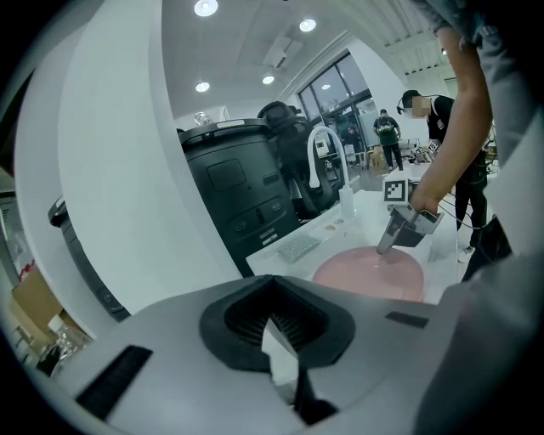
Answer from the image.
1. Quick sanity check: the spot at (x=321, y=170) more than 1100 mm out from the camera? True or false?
False.
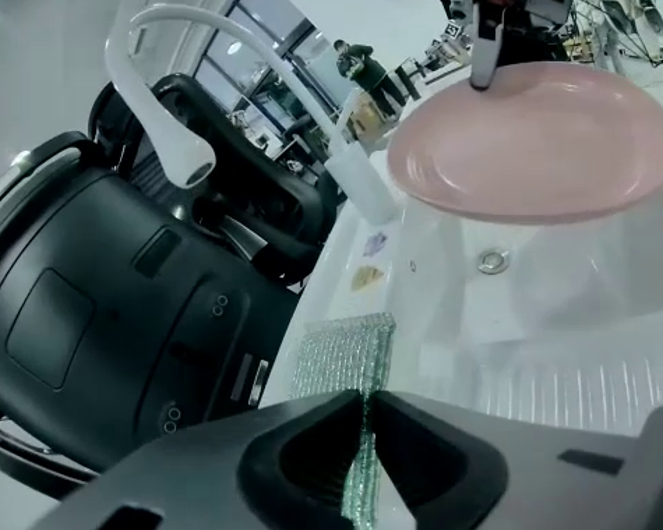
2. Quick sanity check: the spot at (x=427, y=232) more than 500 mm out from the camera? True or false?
False.
